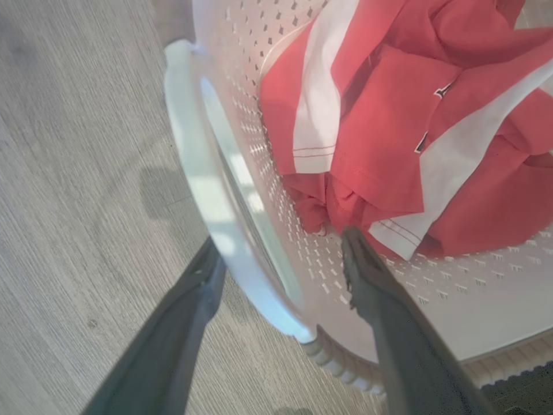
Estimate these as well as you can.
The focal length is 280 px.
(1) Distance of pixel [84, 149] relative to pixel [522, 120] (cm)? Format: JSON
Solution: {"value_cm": 32.4}
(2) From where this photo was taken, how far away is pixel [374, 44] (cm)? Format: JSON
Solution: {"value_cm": 16.8}
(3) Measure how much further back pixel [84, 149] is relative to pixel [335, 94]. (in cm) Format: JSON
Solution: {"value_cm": 6.5}
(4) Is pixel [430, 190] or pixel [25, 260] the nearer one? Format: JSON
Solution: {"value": "pixel [430, 190]"}
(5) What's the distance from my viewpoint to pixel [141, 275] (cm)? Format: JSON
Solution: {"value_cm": 27.8}
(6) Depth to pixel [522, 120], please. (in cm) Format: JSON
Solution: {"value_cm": 15.2}
